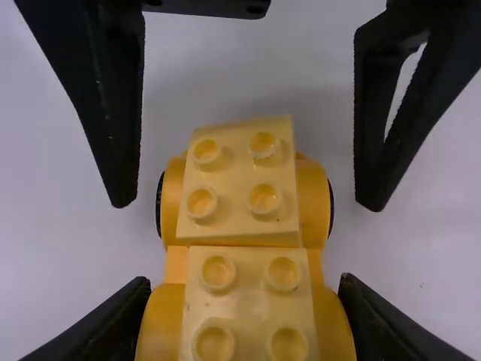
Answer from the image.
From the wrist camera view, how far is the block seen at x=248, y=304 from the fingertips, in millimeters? roughly 26 millimeters
